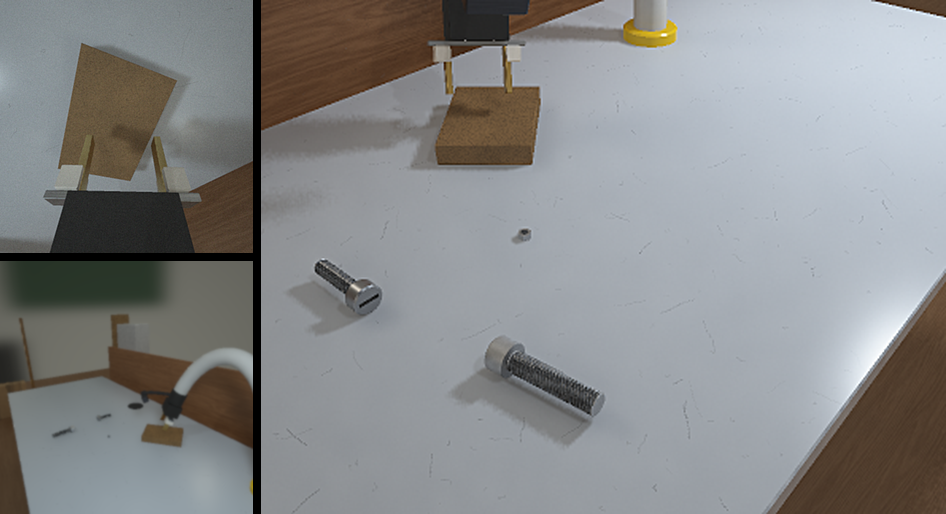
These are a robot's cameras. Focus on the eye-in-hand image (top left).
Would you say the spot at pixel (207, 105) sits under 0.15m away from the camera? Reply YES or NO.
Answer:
NO
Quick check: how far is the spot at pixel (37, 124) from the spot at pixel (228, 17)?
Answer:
My estimate is 0.284m.
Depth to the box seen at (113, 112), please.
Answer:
Roughly 0.161m.
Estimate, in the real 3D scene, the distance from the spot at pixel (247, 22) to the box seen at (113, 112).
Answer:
Just about 0.204m.
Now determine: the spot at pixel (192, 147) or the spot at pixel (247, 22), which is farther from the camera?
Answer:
The spot at pixel (192, 147) is the more distant one.
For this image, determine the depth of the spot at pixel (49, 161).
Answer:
The spot at pixel (49, 161) sits about 0.207m away.
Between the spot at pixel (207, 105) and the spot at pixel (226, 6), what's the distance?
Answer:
~0.120m
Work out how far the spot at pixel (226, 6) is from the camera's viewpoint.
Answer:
Looks like 0.157m.
